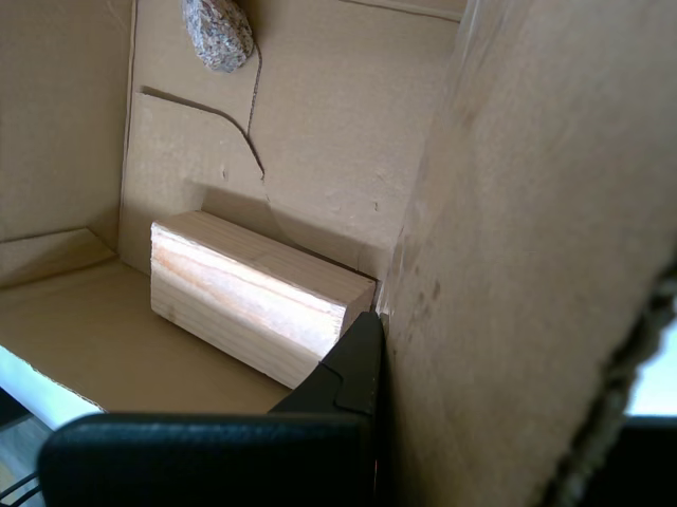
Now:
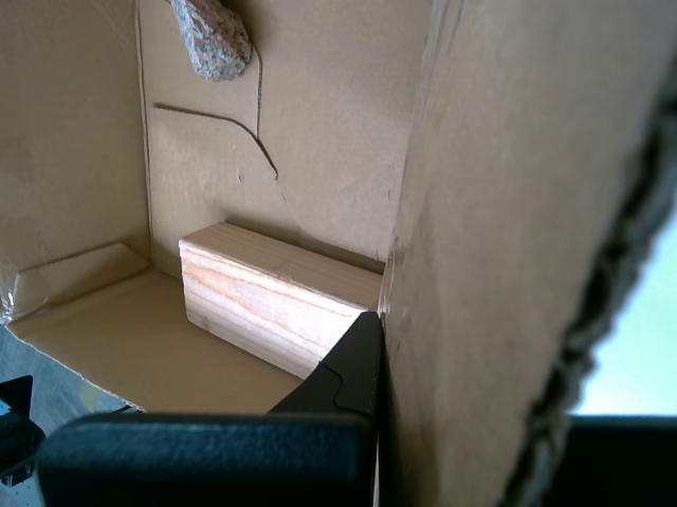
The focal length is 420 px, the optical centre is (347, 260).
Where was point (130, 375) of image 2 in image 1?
[83, 368]
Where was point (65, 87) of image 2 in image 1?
[49, 56]
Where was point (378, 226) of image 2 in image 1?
[360, 236]
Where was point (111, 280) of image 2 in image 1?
[71, 267]
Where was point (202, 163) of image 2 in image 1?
[186, 155]
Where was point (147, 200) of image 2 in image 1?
[120, 187]
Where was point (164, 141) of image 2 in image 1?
[148, 128]
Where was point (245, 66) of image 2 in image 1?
[246, 60]
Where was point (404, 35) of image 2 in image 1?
[408, 51]
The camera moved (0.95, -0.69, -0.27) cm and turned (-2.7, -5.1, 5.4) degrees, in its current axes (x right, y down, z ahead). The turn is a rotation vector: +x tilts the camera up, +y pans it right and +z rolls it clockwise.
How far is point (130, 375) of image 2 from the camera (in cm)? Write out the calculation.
In image 1: (83, 368)
Lens distortion: small
Corrected for the turn = (83, 368) rotated by (2.7, 5.1, -5.4) degrees = (145, 364)
Disparity in x = 145 - 130 = 15 px
Pixels from centre = 145 - 347 = -202 px
Depth = (focal length · move right - pixels from centre · move ahead) / disparity = (420 · 0.95 - (-202) · (-0.27)) / 15 = (399 - 54.54) / 15 = 344.46 / 15 = 23.0 cm
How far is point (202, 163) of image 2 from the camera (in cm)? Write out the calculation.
In image 1: (186, 155)
Lens distortion: small
Corrected for the turn = (186, 155) rotated by (2.7, 5.1, -5.4) degrees = (216, 151)
Disparity in x = 216 - 202 = 14 px
Pixels from centre = 216 - 347 = -131 px
Depth = (focal length · move right - pixels from centre · move ahead) / disparity = (420 · 0.95 - (-131) · (-0.27)) / 14 = (399 - 35.37) / 14 = 363.63 / 14 = 26.0 cm
